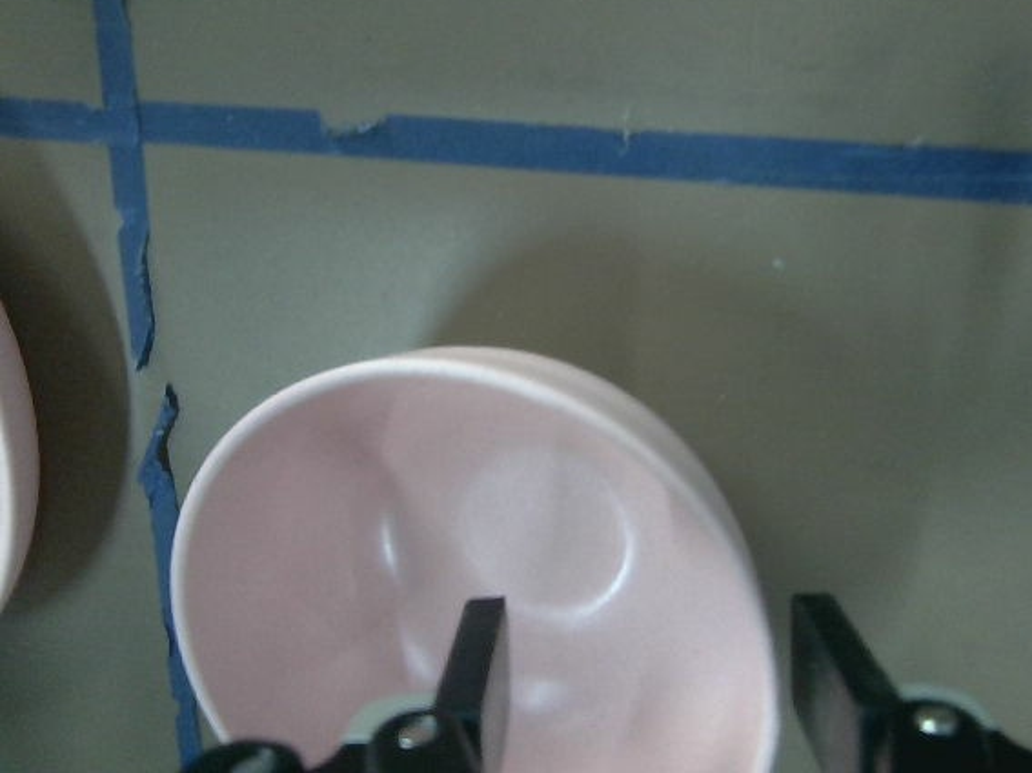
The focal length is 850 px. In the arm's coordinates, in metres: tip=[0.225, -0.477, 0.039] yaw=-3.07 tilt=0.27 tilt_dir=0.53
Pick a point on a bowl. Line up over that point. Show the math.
Bowl: pixel (394, 490)
Going straight down, the gripper lands at: (675, 561)
Offset right in the image: about -0.069 m
Offset up in the image: about 0.011 m
Image right, in the arm's axes = (cos(yaw), sin(yaw)) = (cos(-3.07), sin(-3.07)) = (-0.997, -0.072)
Image up, in the arm's axes = (-sin(yaw), cos(yaw)) = (0.072, -0.997)
Move = offset right * image right + offset up * image up = -0.069 * (-0.997, -0.072) + 0.011 * (0.072, -0.997) = (0.070, -0.006) m
Target = tip + move = (0.225, -0.477) + (0.070, -0.006) = (0.295, -0.483) m
Distance to move = sqrt(0.070^2 + (-0.006)^2) = 0.070 m
Already lined up (within 0.02 m)? 0.070 >= 0.02, so no
